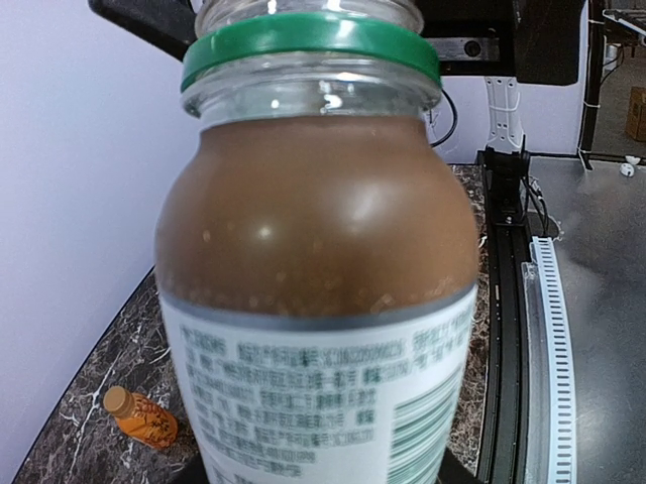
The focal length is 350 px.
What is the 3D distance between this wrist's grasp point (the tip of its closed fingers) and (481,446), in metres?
0.36

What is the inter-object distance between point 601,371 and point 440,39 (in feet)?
1.60

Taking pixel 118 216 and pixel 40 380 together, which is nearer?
pixel 40 380

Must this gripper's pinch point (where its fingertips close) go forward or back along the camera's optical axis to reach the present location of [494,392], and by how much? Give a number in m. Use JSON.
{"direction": "forward", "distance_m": 0.287}

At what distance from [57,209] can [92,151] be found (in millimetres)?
146

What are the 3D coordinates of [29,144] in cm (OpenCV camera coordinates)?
(-52.4, -18.1, 47.0)

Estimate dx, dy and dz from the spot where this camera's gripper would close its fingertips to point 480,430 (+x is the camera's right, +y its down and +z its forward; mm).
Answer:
(200, 174, 254)

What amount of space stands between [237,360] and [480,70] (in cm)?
12.2

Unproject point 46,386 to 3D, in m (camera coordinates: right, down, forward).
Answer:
(-0.529, 0.284, 0.502)

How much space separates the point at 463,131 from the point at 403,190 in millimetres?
901

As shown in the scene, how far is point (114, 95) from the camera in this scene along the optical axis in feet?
2.10

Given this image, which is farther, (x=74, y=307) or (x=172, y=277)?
(x=74, y=307)

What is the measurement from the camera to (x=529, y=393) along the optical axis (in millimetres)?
357

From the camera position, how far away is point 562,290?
1.484 feet

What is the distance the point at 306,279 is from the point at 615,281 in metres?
0.64

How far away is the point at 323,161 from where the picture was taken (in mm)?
42

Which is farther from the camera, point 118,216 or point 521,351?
point 118,216

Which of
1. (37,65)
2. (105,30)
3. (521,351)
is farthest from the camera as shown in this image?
(105,30)

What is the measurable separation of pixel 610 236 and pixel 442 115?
1.643ft

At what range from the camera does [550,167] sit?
2.279 feet

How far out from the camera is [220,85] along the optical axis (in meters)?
0.05

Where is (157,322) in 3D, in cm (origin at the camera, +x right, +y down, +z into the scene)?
(-30.5, 15.4, 61.7)

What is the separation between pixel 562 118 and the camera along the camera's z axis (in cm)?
67.3

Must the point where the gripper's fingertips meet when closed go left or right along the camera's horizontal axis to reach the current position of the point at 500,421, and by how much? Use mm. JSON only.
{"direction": "right", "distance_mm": 226}

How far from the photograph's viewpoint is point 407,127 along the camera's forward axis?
4.8 centimetres

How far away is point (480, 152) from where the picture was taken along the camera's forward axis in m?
0.81

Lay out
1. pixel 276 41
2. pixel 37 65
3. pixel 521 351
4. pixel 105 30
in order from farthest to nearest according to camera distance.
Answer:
pixel 105 30 > pixel 37 65 > pixel 521 351 > pixel 276 41
